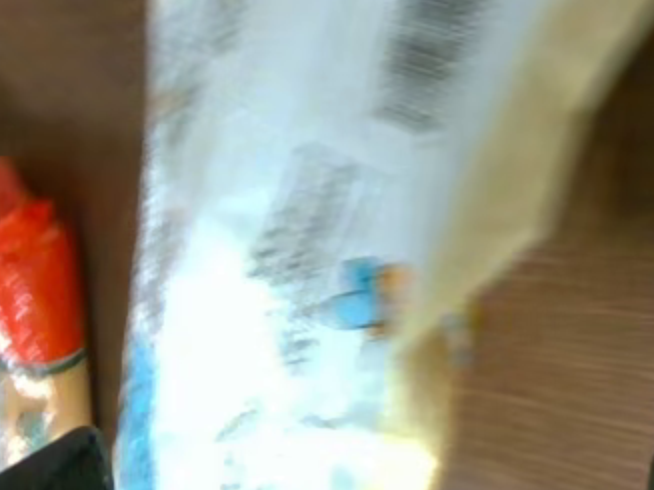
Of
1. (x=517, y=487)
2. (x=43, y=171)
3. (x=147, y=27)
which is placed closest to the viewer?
(x=517, y=487)

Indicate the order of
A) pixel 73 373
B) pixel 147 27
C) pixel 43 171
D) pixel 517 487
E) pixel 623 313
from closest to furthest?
1. pixel 623 313
2. pixel 517 487
3. pixel 147 27
4. pixel 73 373
5. pixel 43 171

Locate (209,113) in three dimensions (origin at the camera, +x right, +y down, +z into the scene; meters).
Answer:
(-0.033, -0.038, 0.188)

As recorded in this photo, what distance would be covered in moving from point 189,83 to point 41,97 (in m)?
0.103

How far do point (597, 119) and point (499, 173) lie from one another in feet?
0.080

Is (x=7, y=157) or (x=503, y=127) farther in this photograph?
(x=7, y=157)

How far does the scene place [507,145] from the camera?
5.57 inches

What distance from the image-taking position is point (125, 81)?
22.8 centimetres

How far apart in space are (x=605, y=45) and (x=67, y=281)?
0.198 m

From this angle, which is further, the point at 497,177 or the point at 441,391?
the point at 441,391

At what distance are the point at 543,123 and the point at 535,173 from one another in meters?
0.011

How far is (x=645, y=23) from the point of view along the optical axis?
0.120 metres

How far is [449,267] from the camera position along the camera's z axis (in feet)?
0.510

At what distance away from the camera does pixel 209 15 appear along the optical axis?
184mm

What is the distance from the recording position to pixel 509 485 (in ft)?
0.537

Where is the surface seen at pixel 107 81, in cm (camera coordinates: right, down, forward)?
(-7.7, -5.8, 23.4)

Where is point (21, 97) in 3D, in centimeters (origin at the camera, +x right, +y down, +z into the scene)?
(-12.5, -6.1, 27.4)

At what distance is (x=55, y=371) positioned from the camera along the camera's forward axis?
250mm

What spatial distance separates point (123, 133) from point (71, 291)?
0.062 m

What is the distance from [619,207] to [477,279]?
1.50 inches

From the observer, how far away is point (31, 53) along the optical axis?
0.262 metres

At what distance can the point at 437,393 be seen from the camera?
0.558 feet

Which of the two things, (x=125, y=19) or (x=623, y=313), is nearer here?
(x=623, y=313)
